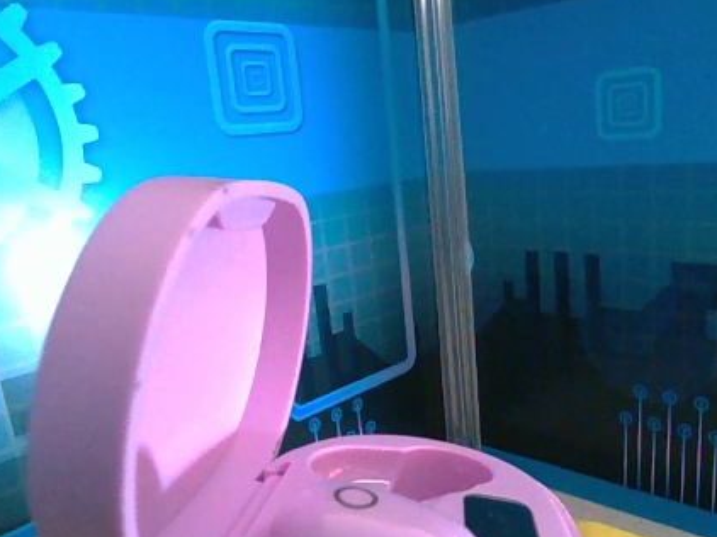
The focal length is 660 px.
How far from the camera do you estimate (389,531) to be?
0.196 ft

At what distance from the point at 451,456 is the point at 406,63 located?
84.8 centimetres

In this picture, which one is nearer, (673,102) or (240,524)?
(240,524)

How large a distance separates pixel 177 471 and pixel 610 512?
2.644ft

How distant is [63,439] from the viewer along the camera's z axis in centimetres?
4.9

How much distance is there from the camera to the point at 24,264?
0.584m

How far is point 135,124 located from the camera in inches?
25.40

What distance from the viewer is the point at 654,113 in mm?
714

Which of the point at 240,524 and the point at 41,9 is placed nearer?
the point at 240,524

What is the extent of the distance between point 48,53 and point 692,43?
2.023 ft

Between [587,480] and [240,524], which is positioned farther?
[587,480]

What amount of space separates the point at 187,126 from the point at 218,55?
3.31 inches

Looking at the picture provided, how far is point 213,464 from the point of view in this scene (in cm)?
8.5

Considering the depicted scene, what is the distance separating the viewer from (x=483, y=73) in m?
0.860

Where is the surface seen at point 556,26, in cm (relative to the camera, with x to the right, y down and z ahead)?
(23.2, -28.2, 77.6)

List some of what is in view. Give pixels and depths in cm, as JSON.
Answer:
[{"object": "open pink case", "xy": [177, 415], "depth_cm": 7.3}]

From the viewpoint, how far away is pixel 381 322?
882mm

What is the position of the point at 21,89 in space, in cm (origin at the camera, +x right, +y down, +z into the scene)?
(-28.2, -14.9, 57.8)
